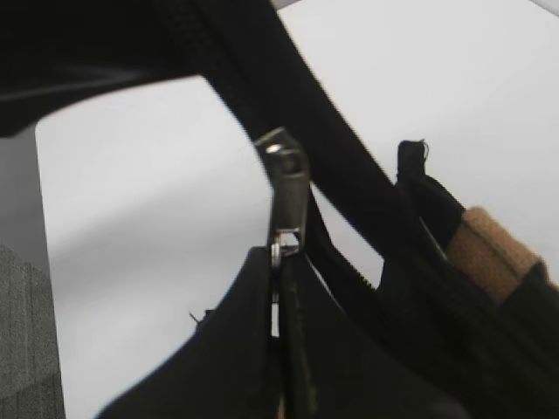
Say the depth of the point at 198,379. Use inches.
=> About 2.5 inches from the camera.
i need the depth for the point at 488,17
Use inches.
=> Roughly 16.0 inches from the viewpoint.
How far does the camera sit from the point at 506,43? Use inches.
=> It's about 15.1 inches away.
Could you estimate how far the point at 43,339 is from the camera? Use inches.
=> Approximately 44.0 inches.
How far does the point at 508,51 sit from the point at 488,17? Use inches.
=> About 2.0 inches, straight-line.
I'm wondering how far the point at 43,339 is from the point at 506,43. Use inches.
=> Around 47.7 inches.
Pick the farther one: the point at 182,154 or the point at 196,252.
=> The point at 182,154 lies farther out.
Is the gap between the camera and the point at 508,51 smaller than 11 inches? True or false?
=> false
